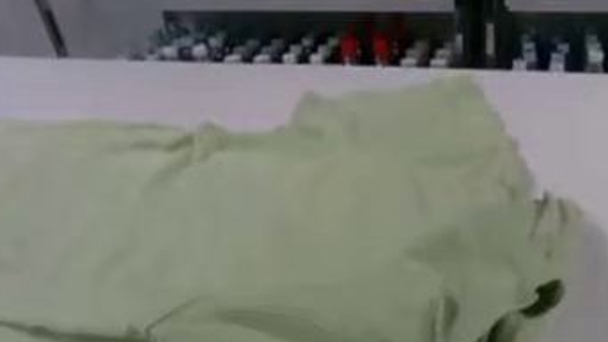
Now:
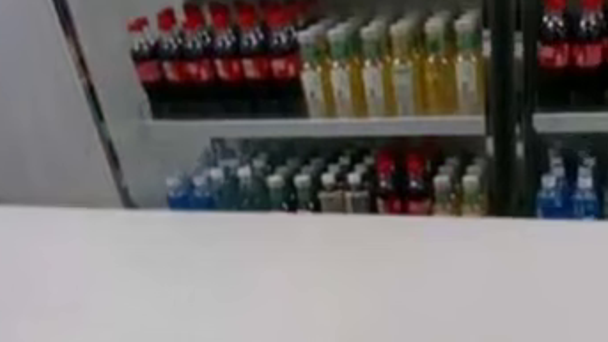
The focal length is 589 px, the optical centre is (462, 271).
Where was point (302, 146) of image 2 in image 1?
[261, 27]
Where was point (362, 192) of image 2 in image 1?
hidden
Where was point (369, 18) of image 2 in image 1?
out of view
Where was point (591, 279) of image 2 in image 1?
[546, 122]
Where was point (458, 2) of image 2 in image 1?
out of view
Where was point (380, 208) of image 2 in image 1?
hidden
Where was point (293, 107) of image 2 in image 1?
out of view
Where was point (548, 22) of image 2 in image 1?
out of view
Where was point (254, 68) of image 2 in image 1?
out of view
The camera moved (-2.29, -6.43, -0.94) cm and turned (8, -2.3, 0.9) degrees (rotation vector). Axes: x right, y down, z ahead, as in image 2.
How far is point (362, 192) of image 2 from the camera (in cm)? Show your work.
Same point in image 1: hidden, so can't triangulate
Estimated depth: about 142.8 cm
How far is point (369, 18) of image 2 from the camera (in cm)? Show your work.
Same point in image 1: out of view, so can't triangulate
Estimated depth: about 142.2 cm
